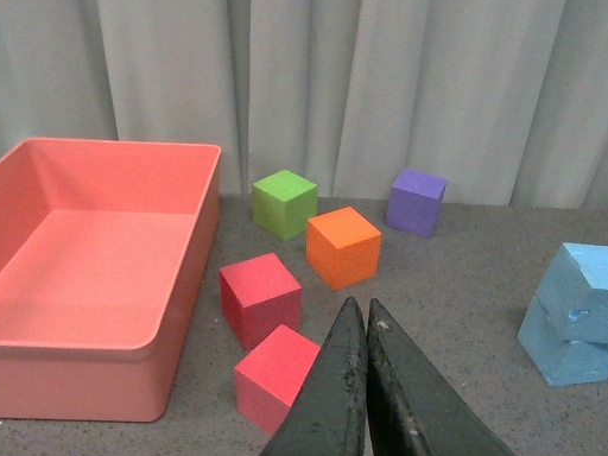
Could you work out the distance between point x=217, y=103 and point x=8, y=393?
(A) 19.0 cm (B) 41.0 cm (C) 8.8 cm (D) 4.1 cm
B

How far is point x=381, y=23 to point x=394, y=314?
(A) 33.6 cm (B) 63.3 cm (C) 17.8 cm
A

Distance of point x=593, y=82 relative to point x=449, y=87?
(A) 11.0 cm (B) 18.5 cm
B

